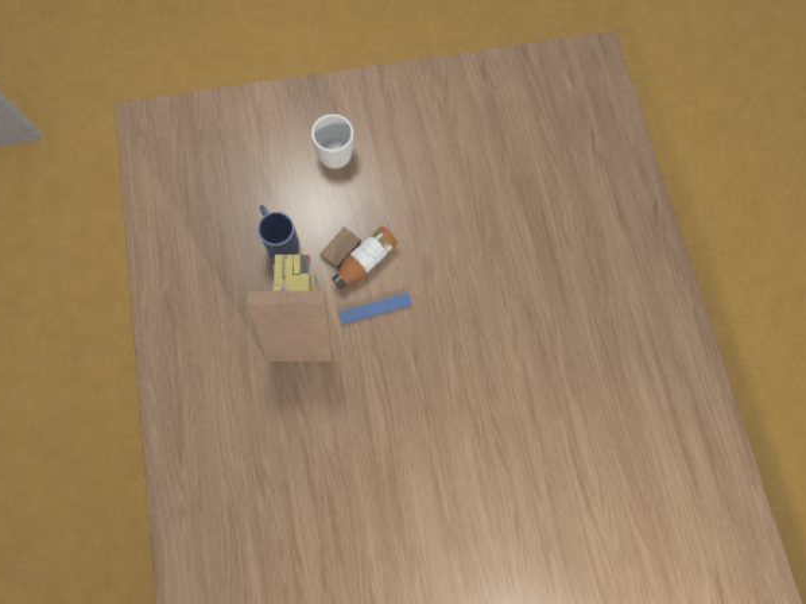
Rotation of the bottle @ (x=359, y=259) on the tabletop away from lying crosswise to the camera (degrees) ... 45
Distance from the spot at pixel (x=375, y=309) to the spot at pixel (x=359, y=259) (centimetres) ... 10.1
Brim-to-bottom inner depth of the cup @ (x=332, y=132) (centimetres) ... 8.0
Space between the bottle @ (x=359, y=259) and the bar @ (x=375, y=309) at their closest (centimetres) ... 3.9
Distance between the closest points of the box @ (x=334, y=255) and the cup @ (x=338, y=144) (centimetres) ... 13.0
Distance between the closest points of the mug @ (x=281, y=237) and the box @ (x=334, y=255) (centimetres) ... 4.3
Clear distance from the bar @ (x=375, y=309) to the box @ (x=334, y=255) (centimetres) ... 8.4
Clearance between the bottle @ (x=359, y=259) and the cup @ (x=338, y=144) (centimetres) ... 15.6
